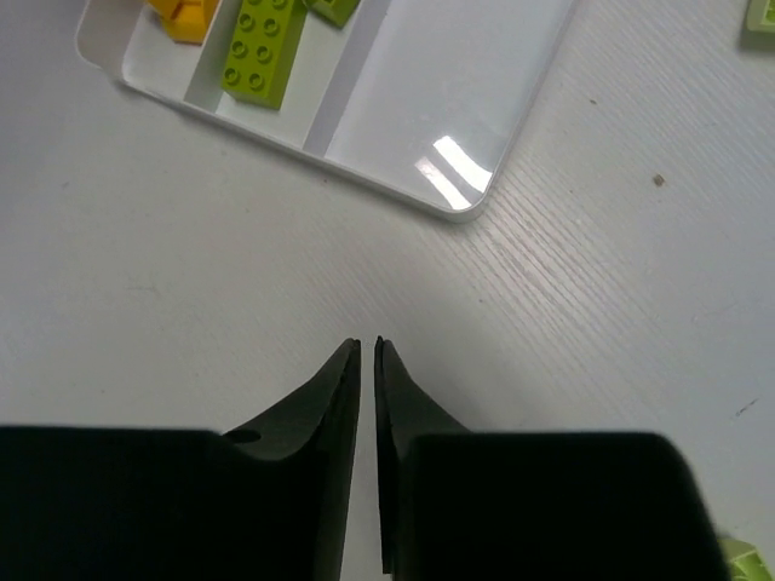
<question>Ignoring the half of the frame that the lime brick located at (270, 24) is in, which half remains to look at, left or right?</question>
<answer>right</answer>
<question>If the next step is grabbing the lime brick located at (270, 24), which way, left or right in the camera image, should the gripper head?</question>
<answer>left</answer>
